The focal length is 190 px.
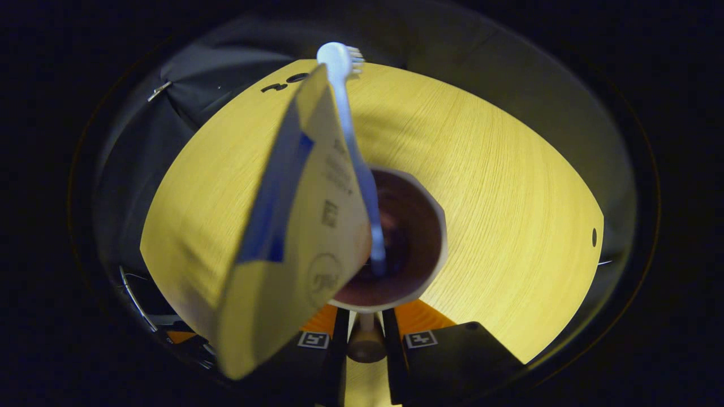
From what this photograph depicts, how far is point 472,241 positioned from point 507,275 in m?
0.079

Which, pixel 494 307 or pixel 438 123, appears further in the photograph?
pixel 438 123

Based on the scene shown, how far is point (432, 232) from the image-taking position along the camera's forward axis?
0.086 metres

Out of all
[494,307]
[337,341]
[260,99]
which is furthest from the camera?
[260,99]

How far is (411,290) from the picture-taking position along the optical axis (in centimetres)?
7.7

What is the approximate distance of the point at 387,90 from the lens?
246 mm

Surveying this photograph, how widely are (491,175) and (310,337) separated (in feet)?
0.865

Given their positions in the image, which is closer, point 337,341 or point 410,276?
point 337,341

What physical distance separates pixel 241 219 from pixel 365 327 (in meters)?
0.194

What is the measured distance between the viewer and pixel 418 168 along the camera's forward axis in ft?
0.651

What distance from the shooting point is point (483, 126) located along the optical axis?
0.217 meters

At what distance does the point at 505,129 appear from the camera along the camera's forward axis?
216mm

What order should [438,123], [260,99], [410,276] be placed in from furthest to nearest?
[260,99]
[438,123]
[410,276]

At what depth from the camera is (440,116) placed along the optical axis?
223 mm

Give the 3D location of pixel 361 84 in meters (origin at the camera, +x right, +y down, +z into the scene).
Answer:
(0.000, -0.250, 0.254)

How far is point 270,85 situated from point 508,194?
1.586 ft

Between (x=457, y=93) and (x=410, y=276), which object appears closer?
(x=410, y=276)

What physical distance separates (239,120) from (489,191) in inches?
15.98

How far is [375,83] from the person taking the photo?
25.4cm

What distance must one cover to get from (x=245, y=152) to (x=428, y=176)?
24.7cm

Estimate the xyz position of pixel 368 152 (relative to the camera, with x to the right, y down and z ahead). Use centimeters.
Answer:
(0.8, -7.6, 20.7)

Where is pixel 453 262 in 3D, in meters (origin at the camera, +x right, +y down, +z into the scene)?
(0.096, 0.064, 0.167)

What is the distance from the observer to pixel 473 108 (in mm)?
230
